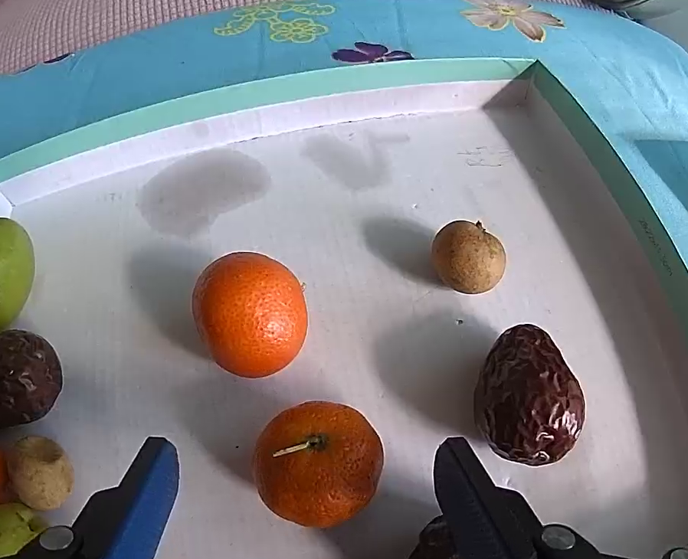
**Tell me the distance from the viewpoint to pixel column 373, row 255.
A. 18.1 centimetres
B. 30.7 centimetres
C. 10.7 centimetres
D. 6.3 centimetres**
A

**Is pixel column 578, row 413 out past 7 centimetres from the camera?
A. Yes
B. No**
A

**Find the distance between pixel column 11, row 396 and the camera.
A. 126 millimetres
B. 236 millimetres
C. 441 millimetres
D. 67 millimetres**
A

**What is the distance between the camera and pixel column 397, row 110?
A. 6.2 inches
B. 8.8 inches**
B

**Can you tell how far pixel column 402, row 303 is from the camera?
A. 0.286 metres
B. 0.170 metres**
B

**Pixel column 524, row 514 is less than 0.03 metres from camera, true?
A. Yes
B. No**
B

